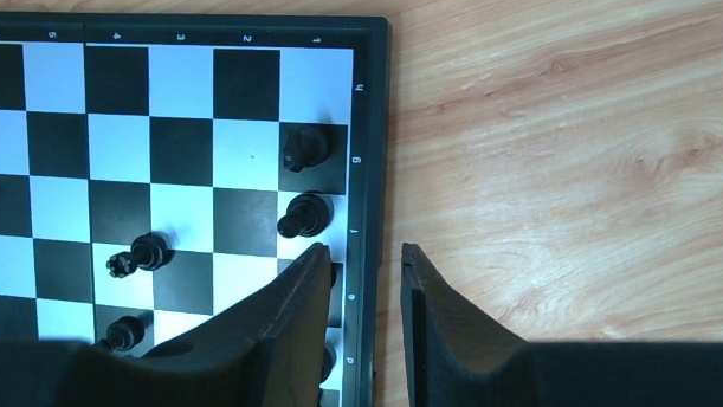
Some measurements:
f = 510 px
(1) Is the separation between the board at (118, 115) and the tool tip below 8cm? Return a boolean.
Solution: False
